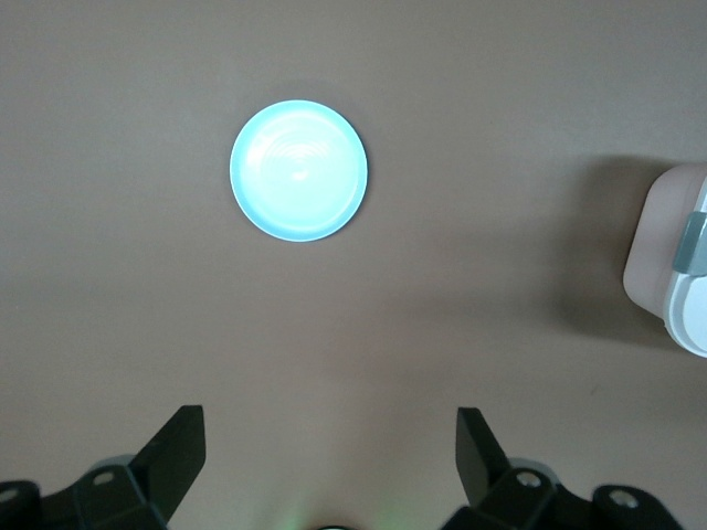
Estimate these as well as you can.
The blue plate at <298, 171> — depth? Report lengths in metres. 0.58 metres
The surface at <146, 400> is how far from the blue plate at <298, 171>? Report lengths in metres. 0.43 metres
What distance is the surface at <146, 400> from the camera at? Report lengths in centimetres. 67 centimetres
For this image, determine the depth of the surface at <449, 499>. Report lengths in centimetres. 68 centimetres
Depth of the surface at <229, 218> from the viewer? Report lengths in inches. 24 inches
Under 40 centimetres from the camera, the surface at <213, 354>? Nope
